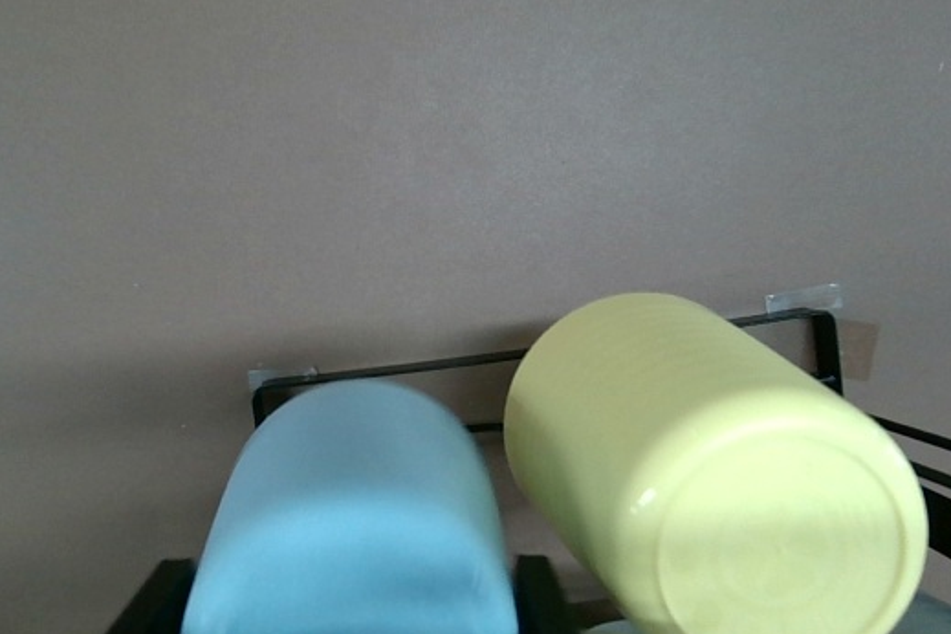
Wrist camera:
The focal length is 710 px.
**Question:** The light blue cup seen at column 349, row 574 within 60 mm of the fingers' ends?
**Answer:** Yes.

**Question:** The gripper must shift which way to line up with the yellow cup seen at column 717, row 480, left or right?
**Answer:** Right.

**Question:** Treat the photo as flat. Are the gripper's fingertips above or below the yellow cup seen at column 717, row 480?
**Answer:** Below.

